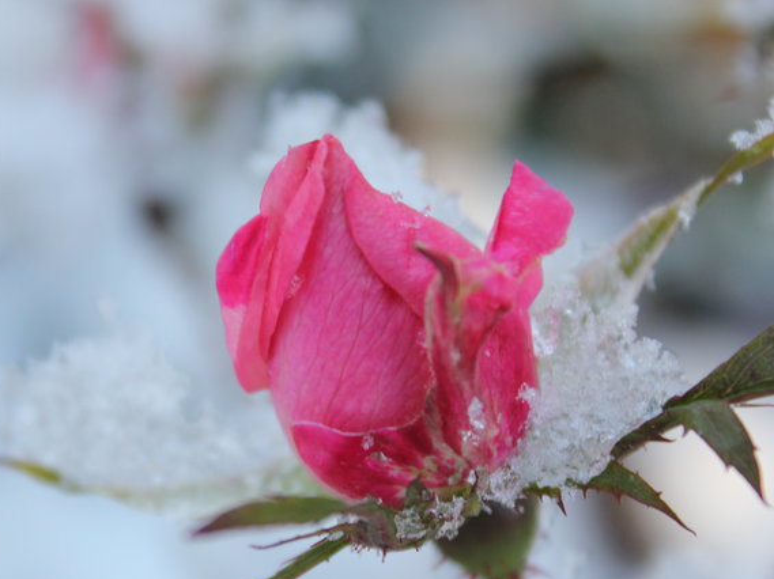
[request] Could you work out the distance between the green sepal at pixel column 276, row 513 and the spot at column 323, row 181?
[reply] 27 millimetres
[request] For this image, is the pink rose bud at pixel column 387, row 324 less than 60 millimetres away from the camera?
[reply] no
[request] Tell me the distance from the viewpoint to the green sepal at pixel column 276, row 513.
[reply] 120 millimetres
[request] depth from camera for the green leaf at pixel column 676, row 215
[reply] 121 millimetres
